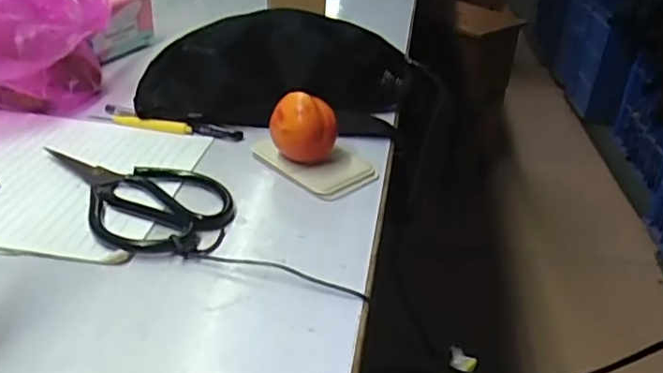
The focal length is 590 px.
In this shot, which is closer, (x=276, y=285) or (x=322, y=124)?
(x=276, y=285)

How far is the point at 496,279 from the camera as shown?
6.711 ft

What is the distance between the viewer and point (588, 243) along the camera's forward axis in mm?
1939

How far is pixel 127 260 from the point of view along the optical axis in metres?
0.405

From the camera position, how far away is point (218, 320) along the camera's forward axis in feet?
1.202

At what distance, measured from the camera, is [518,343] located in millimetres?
1936

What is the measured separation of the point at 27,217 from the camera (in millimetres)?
443

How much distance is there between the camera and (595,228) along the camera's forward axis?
1938 mm

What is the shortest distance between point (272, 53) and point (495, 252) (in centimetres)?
167.5

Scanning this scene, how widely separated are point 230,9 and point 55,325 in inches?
31.20

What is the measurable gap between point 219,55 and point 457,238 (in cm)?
168.2

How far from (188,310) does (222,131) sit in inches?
8.87

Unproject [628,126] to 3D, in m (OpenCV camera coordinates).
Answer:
(1.148, -0.230, 2.223)

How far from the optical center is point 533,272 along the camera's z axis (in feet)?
6.547

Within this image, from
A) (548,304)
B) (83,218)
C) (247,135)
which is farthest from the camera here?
(548,304)

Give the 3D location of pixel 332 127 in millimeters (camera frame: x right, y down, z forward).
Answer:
(1, -50, 502)

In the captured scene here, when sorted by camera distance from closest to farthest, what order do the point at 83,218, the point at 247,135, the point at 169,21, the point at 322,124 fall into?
the point at 83,218
the point at 322,124
the point at 247,135
the point at 169,21

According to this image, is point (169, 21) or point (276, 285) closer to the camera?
point (276, 285)

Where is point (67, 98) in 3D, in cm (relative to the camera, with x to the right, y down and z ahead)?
(-25.5, -8.5, 57.9)

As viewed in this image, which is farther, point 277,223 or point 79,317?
point 277,223

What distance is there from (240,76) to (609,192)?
172.2 centimetres

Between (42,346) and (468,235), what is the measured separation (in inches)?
74.31

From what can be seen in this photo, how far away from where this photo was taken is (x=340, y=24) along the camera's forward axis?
1.967 ft
